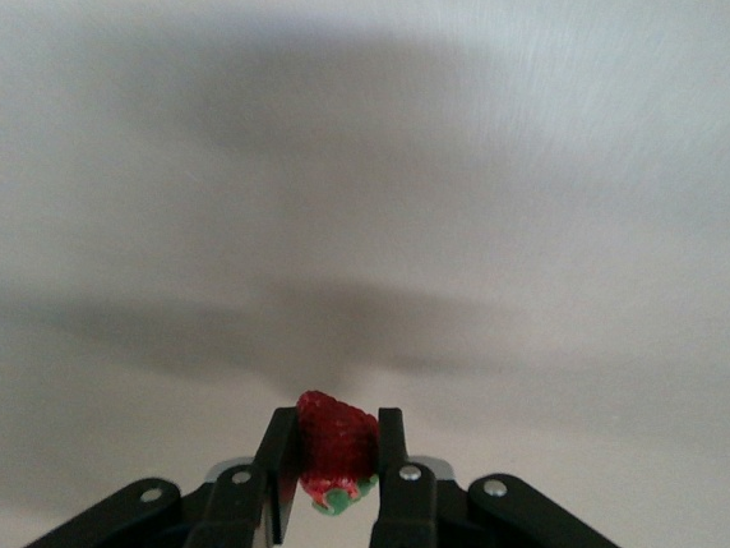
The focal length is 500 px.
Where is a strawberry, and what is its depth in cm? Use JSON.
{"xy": [340, 434], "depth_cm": 14.8}
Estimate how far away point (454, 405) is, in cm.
21.4
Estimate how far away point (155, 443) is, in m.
0.23
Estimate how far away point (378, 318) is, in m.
0.20
